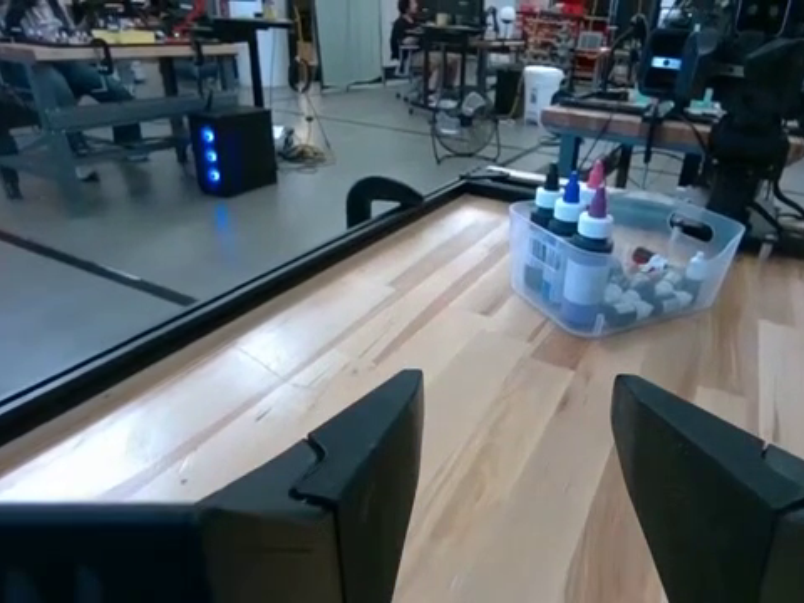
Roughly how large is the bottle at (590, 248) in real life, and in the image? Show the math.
Real span ≈ 12.0 cm
Endpoints: (580, 329), (598, 188)
Span in pixels = √((598 - 580)² + (329 - 188)²) = 142 px
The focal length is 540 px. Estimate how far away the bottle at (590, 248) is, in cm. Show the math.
Depth = focal length × real span / span in pixels = 540 × 12.0 / 142 = 45.6 cm
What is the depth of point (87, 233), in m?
2.532
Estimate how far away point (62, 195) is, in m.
2.975
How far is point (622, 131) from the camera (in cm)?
171.8
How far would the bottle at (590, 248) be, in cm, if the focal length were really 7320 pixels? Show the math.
Depth = focal length × real span / span in pixels = 7320 × 12.0 / 142 = 618.6 cm
